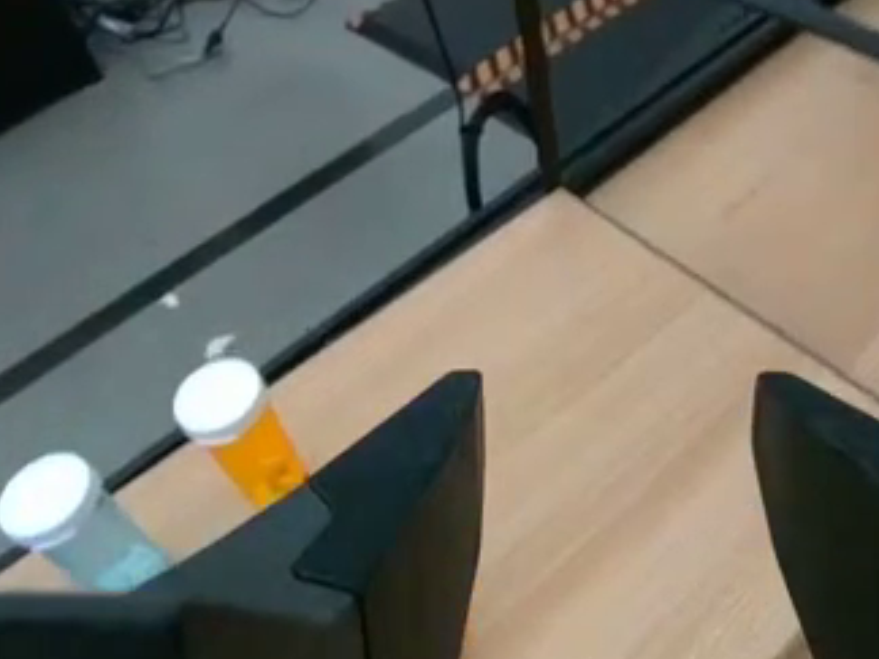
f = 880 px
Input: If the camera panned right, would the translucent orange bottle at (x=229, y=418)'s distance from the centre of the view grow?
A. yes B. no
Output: A.
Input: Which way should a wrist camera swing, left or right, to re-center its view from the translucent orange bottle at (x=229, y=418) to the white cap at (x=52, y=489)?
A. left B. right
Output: A.
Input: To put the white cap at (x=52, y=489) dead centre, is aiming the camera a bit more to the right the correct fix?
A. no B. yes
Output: A.
